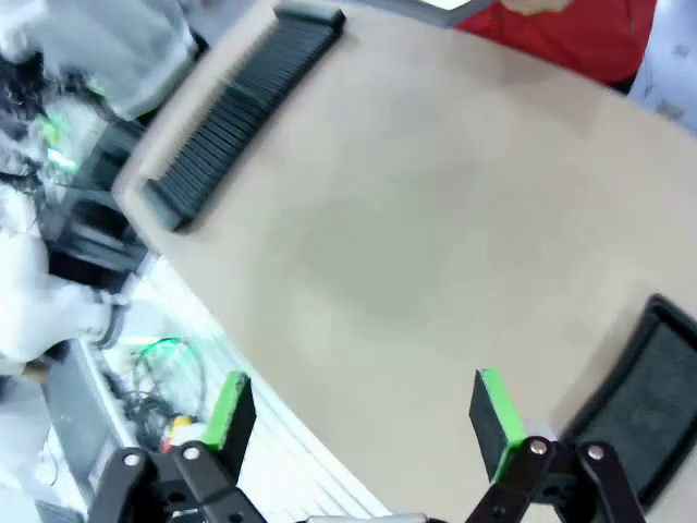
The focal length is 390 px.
- For the log: distance between pixel 482,356 and the tray @ 643,403? Round it. Spell it out.
- seven inches
- What distance separates the tray @ 643,403 from the camera? Round it. Spell it out.
- twelve inches
- From this vantage point, how far off is pixel 384,203? Round it. Spell it out.
- twenty inches
